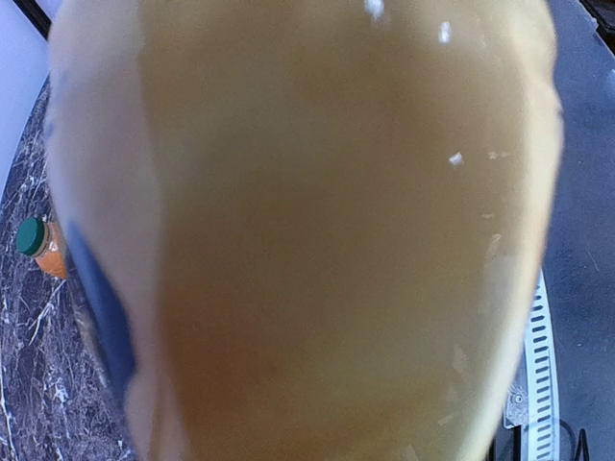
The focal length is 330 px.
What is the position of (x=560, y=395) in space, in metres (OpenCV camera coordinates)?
(0.274, 0.172, 0.240)

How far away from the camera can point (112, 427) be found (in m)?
0.295

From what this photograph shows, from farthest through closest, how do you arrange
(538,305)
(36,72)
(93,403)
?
(36,72), (93,403), (538,305)

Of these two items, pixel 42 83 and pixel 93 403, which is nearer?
pixel 93 403

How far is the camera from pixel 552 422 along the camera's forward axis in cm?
23.2

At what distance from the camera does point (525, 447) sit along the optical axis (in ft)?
0.755

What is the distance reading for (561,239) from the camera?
0.291 meters

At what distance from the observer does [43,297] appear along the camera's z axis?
363 mm

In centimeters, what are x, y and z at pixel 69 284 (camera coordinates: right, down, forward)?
(-30.5, 7.0, 36.1)

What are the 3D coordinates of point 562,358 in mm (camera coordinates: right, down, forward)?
(278, 134, 252)

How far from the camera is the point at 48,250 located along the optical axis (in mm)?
276

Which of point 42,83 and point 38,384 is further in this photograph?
point 42,83

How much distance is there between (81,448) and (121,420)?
0.296ft

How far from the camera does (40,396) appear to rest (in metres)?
0.316

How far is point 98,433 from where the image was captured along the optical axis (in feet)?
0.965

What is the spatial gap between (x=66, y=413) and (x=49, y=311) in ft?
0.461

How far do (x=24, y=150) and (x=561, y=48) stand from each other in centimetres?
100.3

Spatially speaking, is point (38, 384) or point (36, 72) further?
point (36, 72)

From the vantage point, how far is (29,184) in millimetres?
439

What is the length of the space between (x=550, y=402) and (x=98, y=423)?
0.507m

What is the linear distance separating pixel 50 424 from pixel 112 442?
118 mm

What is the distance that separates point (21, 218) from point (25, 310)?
16.3 cm

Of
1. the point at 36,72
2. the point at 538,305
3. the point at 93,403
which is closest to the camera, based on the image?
the point at 538,305
